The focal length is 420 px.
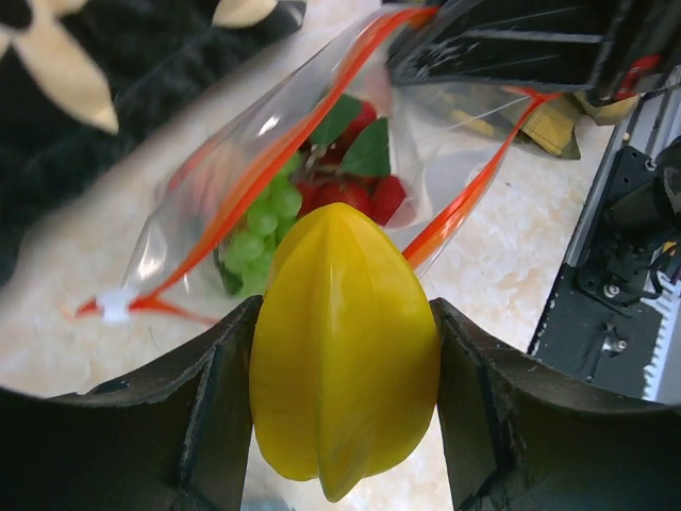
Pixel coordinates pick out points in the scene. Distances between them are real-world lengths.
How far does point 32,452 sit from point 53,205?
0.30 metres

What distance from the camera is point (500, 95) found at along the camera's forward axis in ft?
1.46

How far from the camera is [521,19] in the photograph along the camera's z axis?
14.7cm

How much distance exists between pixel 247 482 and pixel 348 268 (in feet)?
0.91

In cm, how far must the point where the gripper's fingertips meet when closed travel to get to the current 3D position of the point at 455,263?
27.1

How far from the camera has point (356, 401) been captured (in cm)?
11.0

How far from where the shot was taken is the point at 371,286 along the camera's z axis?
4.14 inches

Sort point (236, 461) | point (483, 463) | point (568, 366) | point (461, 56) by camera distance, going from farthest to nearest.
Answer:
1. point (568, 366)
2. point (461, 56)
3. point (236, 461)
4. point (483, 463)

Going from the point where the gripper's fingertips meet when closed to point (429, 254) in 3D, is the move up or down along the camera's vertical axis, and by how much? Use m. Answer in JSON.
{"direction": "up", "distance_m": 0.020}

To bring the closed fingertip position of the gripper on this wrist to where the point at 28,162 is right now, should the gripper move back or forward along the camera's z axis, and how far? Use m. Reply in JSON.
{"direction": "forward", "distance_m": 0.116}

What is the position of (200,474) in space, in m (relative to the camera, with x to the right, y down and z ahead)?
(-0.030, 0.045, 0.086)

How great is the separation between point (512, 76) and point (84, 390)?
343 mm

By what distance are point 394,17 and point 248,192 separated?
0.08 m

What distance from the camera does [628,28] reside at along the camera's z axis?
134 mm

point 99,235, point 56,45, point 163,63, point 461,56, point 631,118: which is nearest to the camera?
point 461,56

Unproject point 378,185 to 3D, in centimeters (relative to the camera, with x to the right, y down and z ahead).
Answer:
(1.9, -4.2, 25.0)

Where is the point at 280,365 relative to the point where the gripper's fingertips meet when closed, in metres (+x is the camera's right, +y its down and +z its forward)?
(-0.018, 0.010, -0.039)

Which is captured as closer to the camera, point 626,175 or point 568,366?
point 568,366

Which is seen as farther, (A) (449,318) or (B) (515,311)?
(B) (515,311)

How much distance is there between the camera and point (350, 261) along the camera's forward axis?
0.10m

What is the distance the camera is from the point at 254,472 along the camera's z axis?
12.31 inches

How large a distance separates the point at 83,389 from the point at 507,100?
475 mm

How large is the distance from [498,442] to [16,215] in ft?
1.04

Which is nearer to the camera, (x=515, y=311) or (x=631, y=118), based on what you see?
(x=515, y=311)

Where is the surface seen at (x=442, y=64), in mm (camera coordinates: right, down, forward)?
(39, -78, 168)

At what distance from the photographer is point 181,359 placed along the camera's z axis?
92 mm

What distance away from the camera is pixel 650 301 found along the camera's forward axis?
0.42 meters
